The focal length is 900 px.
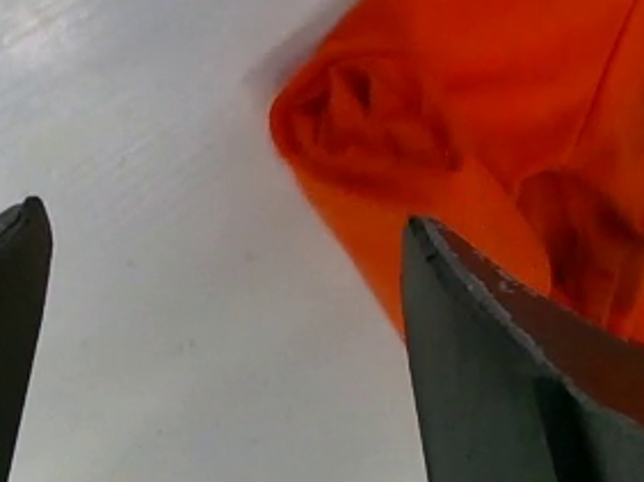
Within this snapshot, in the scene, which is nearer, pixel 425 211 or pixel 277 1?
pixel 277 1

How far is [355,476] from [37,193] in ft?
0.598

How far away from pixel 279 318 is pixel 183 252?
4.6 centimetres

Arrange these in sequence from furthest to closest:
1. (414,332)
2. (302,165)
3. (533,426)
(302,165) > (414,332) > (533,426)

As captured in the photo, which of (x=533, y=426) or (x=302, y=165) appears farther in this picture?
(x=302, y=165)

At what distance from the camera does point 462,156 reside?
26.3 cm

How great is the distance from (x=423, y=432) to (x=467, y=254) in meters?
0.029

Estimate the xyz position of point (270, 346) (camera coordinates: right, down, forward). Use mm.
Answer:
(-17, 33, 298)

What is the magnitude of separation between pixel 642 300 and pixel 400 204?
0.129 m

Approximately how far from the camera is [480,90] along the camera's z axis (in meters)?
0.266

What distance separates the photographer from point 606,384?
0.275 ft

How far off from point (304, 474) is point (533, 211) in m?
0.128

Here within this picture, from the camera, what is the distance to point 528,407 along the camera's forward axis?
8.4 cm

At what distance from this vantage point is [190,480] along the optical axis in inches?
12.53

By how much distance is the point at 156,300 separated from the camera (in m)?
0.268

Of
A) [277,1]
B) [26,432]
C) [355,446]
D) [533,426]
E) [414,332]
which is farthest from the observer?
[355,446]

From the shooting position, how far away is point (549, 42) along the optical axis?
26.6 cm

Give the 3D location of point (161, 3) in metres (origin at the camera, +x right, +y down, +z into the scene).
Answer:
(-0.040, -0.059, 0.214)

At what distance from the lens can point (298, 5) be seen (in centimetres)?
23.0

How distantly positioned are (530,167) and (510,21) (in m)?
0.053

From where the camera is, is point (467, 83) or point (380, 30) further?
point (467, 83)

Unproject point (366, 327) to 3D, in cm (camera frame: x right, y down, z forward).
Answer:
(1.5, 2.8, 31.1)

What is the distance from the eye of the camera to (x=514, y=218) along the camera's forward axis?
291 millimetres
